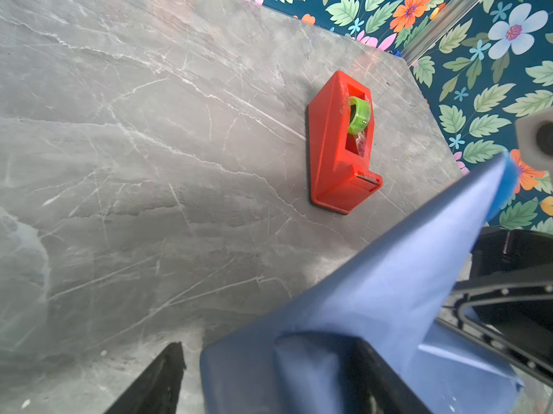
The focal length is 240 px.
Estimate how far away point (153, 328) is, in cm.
17.9
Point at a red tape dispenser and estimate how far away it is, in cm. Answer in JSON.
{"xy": [340, 146], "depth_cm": 27.4}
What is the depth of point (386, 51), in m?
0.63
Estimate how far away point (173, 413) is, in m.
0.09
